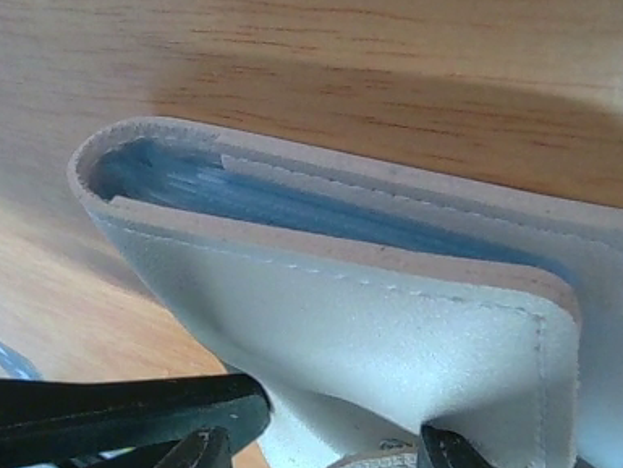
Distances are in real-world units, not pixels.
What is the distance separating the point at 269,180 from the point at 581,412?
0.05m

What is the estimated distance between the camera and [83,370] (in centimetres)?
26.7

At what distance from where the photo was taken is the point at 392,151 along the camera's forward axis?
7.5cm

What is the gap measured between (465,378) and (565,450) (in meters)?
0.02

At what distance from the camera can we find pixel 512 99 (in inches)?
2.42

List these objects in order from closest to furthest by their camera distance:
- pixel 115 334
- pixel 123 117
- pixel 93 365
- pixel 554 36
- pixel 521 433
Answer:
1. pixel 554 36
2. pixel 521 433
3. pixel 123 117
4. pixel 115 334
5. pixel 93 365

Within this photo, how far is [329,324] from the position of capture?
8.1 cm

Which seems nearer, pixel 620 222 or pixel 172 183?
pixel 620 222

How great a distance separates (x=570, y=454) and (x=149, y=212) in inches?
2.38

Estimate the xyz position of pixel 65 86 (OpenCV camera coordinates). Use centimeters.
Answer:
(-4.0, -2.4, 10.4)

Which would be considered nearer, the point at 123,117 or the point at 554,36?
the point at 554,36

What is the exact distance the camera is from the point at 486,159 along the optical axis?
6.8cm

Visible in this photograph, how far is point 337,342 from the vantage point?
0.273 feet

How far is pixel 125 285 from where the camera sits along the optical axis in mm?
160

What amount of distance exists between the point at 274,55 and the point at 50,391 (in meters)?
0.08

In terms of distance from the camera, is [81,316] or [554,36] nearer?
[554,36]

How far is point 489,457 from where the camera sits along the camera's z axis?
0.284 feet

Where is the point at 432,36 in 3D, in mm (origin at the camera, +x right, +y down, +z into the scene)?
(12, -19, 61)

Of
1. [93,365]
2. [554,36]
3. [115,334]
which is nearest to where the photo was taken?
[554,36]

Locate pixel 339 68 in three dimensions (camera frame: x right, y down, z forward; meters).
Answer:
(0.003, -0.018, 0.070)

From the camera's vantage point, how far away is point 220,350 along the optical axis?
11.2cm
